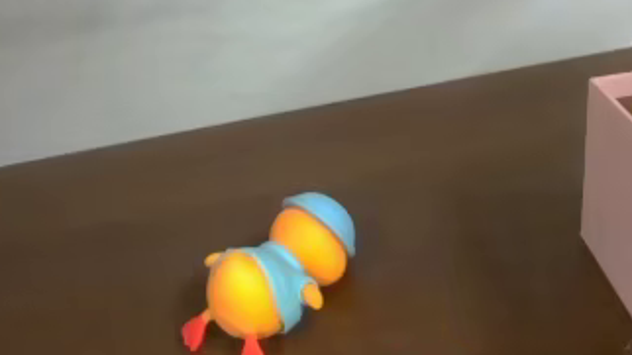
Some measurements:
the spot at pixel (x=69, y=234) depth (mm)	499
less depth (the spot at pixel (x=474, y=167) vs the spot at pixel (x=611, y=108))	spot at pixel (x=611, y=108)
the spot at pixel (x=344, y=53) distance from lens (mm)	611
the spot at pixel (x=69, y=234) distance from the spot at pixel (x=344, y=53) (mm)	295
the spot at pixel (x=438, y=124) distance from viewpoint (mm)	551
